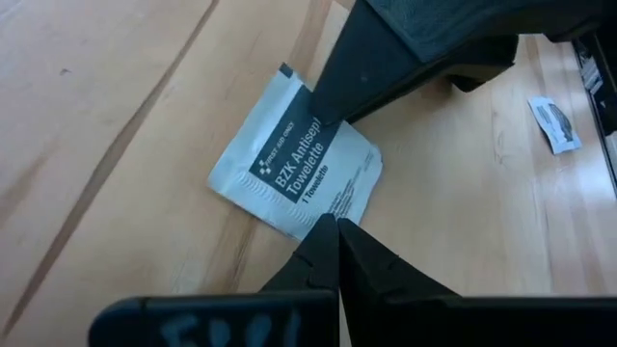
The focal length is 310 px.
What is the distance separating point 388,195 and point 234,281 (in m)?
0.07

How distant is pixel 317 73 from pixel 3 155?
0.342 ft

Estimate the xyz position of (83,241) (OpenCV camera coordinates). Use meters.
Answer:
(-0.055, 0.016, 0.074)

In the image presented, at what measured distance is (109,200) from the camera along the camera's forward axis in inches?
3.13

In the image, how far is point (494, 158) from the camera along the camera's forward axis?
0.19 metres

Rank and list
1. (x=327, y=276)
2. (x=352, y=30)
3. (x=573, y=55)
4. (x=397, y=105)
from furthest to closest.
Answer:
(x=573, y=55) > (x=397, y=105) > (x=352, y=30) > (x=327, y=276)

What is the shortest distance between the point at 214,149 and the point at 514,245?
16.7 cm

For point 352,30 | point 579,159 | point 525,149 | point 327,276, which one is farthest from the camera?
point 579,159

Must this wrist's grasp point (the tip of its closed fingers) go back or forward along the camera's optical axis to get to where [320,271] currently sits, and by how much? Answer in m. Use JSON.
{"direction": "back", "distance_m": 0.042}

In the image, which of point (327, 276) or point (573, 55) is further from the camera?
point (573, 55)

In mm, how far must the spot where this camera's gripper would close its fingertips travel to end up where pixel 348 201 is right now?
13

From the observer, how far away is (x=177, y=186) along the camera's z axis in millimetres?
89

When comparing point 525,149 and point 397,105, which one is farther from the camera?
point 525,149

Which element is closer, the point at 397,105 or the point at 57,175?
the point at 57,175

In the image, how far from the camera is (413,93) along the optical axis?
16.7 centimetres

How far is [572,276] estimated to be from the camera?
7.66 inches

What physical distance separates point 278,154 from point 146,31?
0.06 metres

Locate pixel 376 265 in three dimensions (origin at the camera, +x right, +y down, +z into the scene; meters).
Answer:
(0.015, 0.020, 0.071)

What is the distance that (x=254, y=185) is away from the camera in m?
0.10

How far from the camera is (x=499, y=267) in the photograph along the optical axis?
15.8 centimetres

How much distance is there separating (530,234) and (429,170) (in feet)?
0.29

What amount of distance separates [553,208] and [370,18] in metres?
0.20

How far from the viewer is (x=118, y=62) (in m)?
0.09

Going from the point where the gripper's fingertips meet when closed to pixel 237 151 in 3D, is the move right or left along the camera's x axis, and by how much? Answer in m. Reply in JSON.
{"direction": "left", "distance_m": 0.034}

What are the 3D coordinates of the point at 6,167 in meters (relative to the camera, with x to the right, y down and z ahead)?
(-0.070, -0.002, 0.071)

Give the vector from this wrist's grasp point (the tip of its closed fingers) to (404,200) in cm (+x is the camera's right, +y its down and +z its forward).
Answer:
(3.1, -0.8, 2.7)

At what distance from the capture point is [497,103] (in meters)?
0.22
